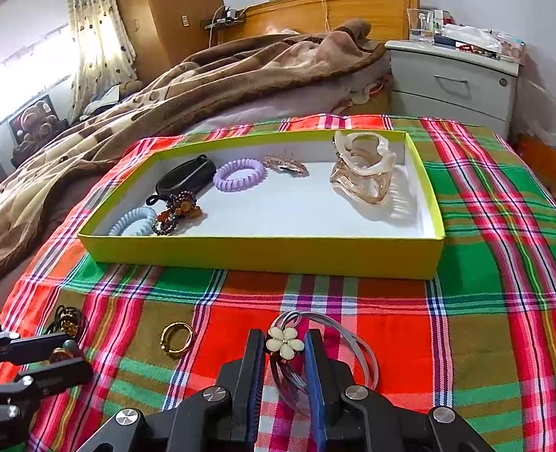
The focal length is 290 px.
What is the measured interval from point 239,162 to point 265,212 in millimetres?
91

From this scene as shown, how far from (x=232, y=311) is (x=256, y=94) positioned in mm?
548

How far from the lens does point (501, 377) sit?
3.81 inches

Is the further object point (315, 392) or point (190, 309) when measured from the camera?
point (190, 309)

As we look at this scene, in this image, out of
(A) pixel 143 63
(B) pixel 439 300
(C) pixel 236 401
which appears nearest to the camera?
(C) pixel 236 401

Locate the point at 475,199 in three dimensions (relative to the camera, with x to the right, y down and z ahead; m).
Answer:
(0.166, -0.028, 0.200)

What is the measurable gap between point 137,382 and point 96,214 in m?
0.168

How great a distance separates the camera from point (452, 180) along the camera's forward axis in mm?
225

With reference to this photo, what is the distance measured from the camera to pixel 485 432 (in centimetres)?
7.9

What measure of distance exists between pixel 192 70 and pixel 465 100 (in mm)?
1131

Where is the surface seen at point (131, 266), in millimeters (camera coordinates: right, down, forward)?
(-119, 29, 211)

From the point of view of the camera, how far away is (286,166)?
10.67 inches

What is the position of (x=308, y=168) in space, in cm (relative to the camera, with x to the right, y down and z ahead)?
(2.9, -5.5, 26.8)

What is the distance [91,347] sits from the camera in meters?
0.155

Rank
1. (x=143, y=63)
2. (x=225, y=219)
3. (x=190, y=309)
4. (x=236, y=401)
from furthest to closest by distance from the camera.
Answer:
(x=143, y=63) → (x=225, y=219) → (x=190, y=309) → (x=236, y=401)

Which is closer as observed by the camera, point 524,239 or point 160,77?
point 524,239

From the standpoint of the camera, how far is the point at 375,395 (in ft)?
0.218

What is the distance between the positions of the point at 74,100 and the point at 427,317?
2600mm

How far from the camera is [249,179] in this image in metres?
0.260

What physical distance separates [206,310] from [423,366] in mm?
126

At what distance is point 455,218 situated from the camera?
18.8cm

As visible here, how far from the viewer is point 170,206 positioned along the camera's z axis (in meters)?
0.229
